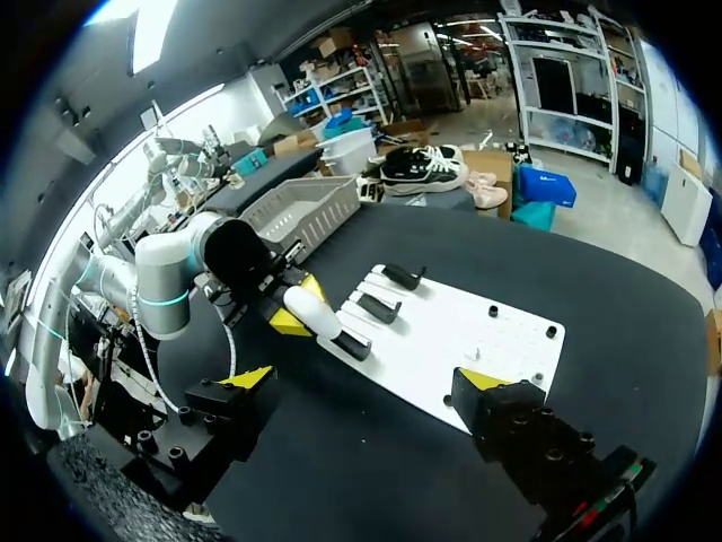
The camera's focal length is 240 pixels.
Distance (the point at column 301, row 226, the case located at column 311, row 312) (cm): 31.4
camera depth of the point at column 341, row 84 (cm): 283.9
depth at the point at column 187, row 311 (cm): 32.7
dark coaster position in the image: Dark coaster not found
